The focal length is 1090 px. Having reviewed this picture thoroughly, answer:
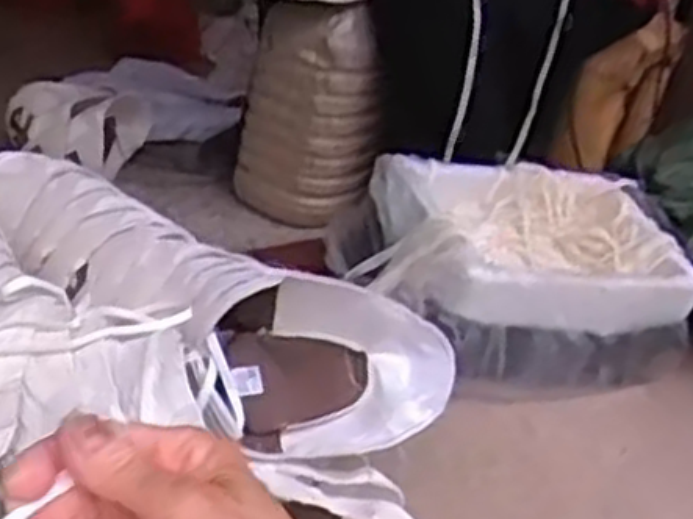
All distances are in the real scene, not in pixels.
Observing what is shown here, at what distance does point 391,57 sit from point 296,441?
662 mm

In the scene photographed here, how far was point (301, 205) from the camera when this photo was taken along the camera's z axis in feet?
5.045

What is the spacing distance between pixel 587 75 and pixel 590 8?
0.095 m

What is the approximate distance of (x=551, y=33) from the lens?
4.927ft

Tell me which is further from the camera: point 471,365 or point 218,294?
point 471,365

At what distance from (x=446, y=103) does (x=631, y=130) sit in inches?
14.01

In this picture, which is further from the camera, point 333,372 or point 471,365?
point 471,365

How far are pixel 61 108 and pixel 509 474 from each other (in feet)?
2.530

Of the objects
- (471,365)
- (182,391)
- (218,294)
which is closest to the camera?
(182,391)

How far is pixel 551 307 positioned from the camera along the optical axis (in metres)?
1.341

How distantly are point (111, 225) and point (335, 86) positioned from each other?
0.589 meters

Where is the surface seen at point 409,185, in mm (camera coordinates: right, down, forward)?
(70, -88, 1359)

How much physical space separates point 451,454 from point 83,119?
0.699 meters

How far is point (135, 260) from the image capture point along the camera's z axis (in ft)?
3.055

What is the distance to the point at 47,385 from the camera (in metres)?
0.780

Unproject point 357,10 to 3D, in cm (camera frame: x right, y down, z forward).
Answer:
(0.8, -31.7, 144.5)

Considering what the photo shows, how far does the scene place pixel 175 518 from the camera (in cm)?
34.4

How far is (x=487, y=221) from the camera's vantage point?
1421 millimetres

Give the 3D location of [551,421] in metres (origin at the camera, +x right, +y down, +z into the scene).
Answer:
(0.225, 0.185, 1.296)

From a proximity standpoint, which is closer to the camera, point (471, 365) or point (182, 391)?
point (182, 391)

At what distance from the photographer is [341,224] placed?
148.3 cm

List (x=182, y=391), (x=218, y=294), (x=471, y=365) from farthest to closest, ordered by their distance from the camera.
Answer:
(x=471, y=365), (x=218, y=294), (x=182, y=391)

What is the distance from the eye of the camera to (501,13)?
1447 millimetres
